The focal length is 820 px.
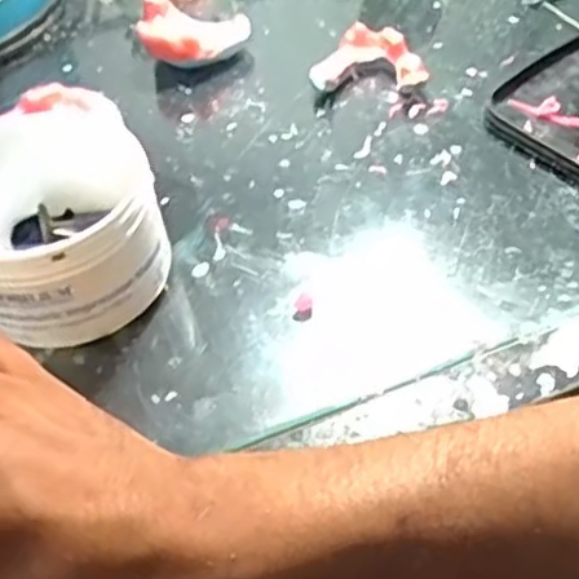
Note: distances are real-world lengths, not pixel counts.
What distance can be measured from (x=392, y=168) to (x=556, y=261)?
0.106 m

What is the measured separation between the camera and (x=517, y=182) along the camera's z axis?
0.417 metres

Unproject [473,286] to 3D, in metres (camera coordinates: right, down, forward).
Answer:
(0.086, -0.001, 0.374)

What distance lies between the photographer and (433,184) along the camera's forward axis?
424 millimetres

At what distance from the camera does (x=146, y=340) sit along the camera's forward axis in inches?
14.78

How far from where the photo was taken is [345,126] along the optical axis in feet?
1.527

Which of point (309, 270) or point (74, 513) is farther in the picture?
point (309, 270)

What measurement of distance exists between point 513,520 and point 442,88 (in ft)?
0.956

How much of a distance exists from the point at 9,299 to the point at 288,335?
11.6cm

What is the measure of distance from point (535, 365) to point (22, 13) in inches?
16.82

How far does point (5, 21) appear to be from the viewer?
573mm

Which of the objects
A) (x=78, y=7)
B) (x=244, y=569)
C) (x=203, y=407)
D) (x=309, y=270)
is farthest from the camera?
(x=78, y=7)

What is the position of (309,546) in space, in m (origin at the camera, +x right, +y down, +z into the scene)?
(0.007, 0.081, 0.259)

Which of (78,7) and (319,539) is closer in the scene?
(319,539)

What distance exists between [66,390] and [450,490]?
146mm

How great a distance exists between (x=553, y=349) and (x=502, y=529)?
0.356 feet

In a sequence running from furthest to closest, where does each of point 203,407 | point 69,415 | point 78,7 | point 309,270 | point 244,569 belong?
point 78,7
point 309,270
point 203,407
point 69,415
point 244,569

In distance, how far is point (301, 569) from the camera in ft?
0.850

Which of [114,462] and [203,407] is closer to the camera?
[114,462]

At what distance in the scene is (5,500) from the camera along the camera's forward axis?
0.256 m

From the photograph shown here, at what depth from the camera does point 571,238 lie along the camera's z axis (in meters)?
0.385

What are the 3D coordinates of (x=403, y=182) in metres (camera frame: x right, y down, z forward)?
(0.061, -0.056, 0.427)

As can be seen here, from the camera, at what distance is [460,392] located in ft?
1.107
